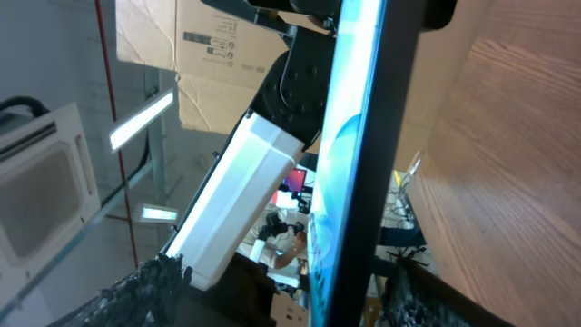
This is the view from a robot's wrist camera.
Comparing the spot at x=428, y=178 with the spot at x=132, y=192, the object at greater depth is the spot at x=132, y=192.
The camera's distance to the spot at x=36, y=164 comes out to 1.85 m.
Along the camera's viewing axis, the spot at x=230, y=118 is 0.80 m out.
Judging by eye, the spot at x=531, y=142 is 0.43 m from the camera.
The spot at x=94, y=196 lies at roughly 2.44 m from the camera.
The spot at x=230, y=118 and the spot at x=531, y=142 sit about 0.64 m from each other.
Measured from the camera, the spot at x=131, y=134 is 2.79 m away.
